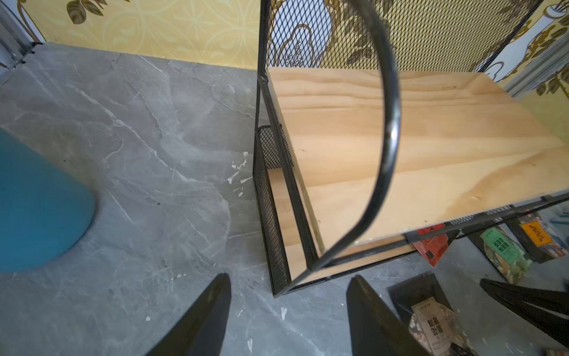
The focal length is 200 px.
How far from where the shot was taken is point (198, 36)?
0.398 metres

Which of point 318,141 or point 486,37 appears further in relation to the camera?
point 486,37

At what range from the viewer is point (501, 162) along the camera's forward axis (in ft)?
0.537

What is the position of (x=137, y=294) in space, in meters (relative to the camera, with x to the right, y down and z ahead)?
(-0.156, 0.120, 0.209)

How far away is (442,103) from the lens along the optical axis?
0.644 ft

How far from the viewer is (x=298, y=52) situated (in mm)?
415

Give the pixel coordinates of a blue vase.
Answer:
(40, 209)

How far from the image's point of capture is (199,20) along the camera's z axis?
38.0 centimetres

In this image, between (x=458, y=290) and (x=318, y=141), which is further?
(x=458, y=290)

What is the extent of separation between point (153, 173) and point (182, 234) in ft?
0.318

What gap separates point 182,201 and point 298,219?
0.699 ft

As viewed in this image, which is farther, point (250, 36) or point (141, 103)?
point (250, 36)

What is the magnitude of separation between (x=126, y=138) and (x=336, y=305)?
36.2 cm

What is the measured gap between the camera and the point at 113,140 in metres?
0.289

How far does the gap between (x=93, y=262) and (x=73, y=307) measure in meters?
0.038

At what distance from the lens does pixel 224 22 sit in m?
0.388

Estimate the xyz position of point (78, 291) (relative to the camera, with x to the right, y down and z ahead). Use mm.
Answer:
(-210, 113, 200)

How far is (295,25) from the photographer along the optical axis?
380 millimetres
